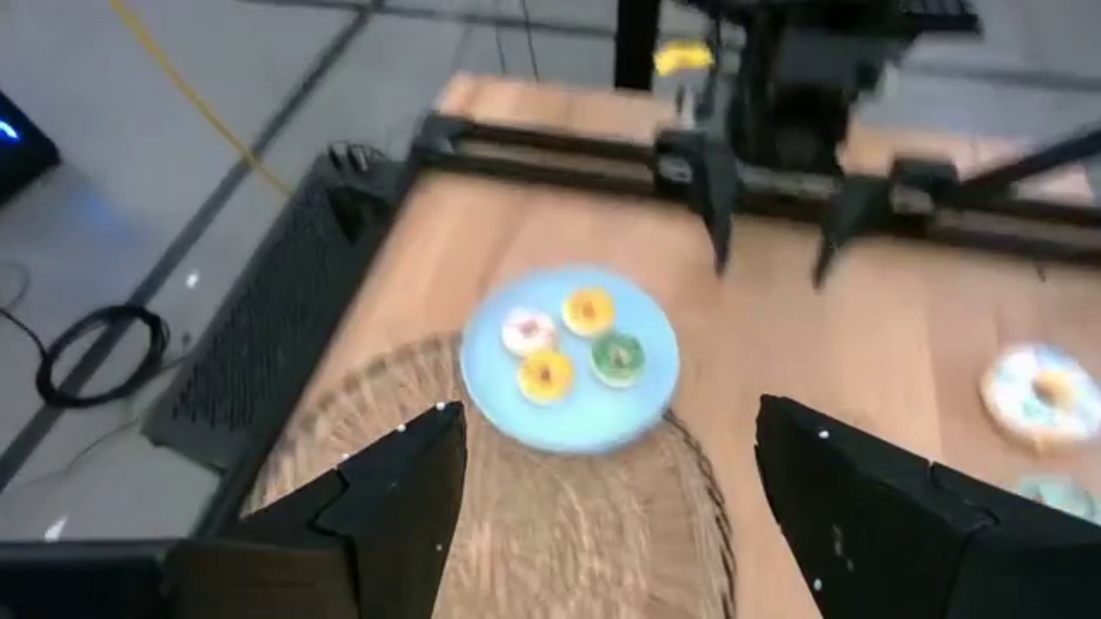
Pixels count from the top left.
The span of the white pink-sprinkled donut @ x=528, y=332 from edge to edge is 2 inches.
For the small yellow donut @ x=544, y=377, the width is 2 inches.
